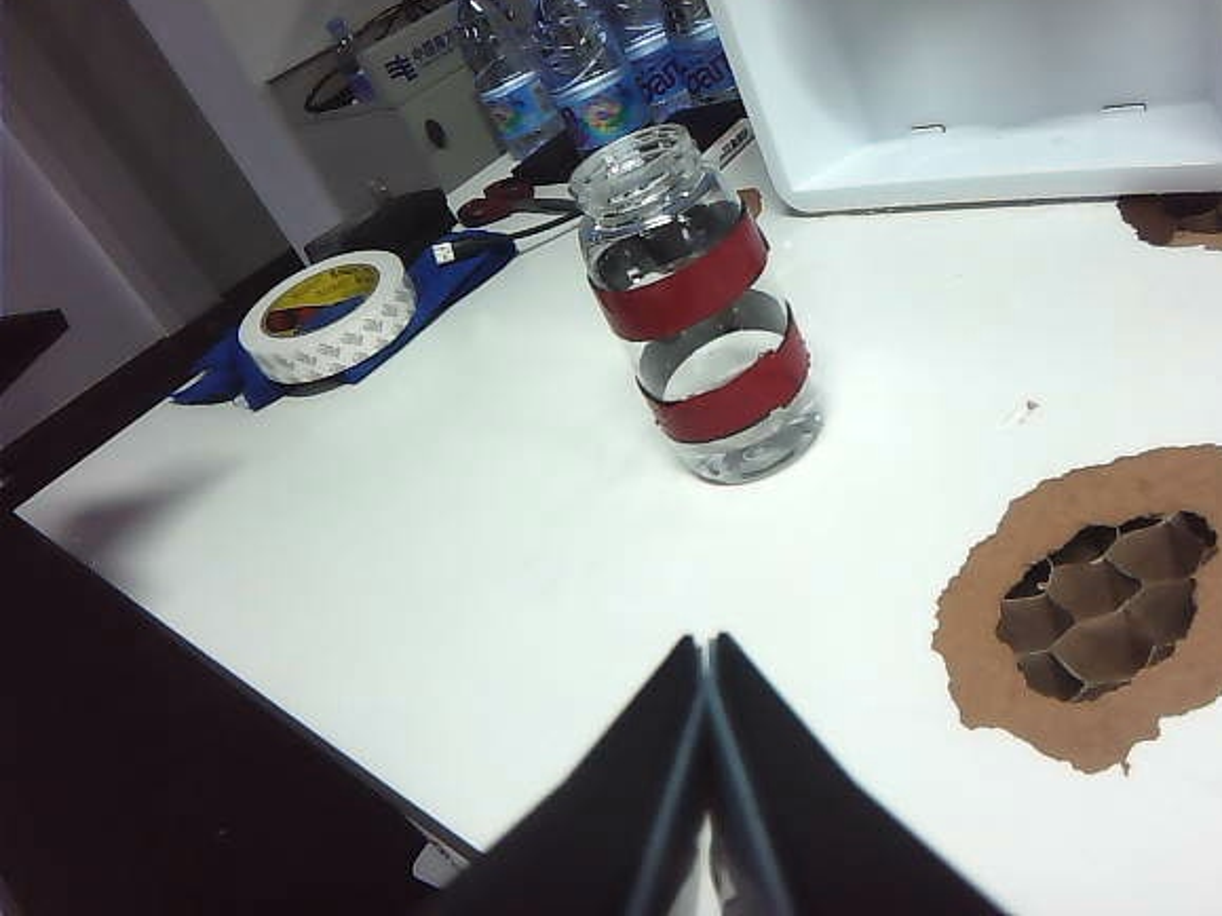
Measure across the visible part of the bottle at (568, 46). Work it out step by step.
Physical size ≈ 5.6 cm
Endpoints: (541, 60), (606, 29)
Size in pixels = √((606 − 541)² + (60 − 29)²) = 72 px
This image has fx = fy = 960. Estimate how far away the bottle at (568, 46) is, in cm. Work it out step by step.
Distance from the camera = focal length × physical size / size in pixels = 960 × 5.6 / 72 = 74.7 cm
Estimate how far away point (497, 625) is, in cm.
36.5
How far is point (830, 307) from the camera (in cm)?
45.2
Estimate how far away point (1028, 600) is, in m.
0.27
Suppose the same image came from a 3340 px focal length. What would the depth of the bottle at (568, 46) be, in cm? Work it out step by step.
Distance from the camera = focal length × physical size / size in pixels = 3340 × 5.6 / 72 = 259.8 cm
